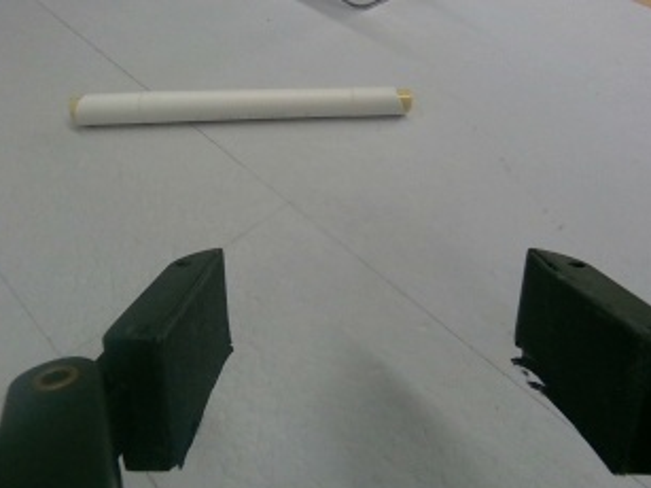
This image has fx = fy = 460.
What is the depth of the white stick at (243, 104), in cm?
19.8
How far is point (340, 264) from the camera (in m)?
0.17
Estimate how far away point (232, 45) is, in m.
0.24
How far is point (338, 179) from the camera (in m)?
0.19
